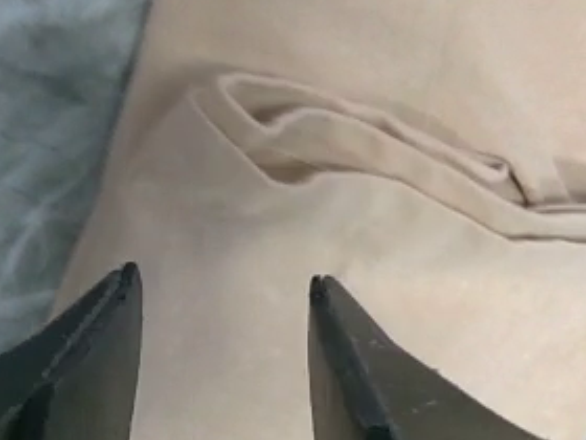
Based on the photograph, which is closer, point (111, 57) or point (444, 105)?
point (111, 57)

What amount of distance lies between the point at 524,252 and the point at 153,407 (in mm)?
117

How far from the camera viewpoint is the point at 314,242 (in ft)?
0.67

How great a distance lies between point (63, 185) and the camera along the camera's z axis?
17.9 centimetres

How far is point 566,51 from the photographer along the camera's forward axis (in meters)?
0.25

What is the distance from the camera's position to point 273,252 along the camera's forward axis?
201 millimetres

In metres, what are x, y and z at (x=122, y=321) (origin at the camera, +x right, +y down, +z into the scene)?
(-0.026, 0.015, 0.124)

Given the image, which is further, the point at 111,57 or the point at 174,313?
the point at 174,313

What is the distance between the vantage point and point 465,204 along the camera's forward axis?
212 mm

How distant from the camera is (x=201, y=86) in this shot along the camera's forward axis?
0.17 m

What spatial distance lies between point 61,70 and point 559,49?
15.2 centimetres

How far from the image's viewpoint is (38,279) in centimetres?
18.5

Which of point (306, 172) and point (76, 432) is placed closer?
point (76, 432)

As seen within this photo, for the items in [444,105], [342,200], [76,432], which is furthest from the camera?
[444,105]

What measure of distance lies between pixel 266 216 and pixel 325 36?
0.05 metres

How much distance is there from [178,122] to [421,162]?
62 mm

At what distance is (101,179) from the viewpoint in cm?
18.3

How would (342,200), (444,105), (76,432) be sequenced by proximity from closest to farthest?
1. (76,432)
2. (342,200)
3. (444,105)

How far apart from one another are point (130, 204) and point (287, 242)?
0.04m

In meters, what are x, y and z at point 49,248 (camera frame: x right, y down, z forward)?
(-0.055, 0.006, 0.183)

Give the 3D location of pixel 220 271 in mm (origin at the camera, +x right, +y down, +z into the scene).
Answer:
(-18, 12, 197)

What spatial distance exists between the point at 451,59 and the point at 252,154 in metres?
0.08

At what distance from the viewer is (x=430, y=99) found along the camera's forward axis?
8.81 inches
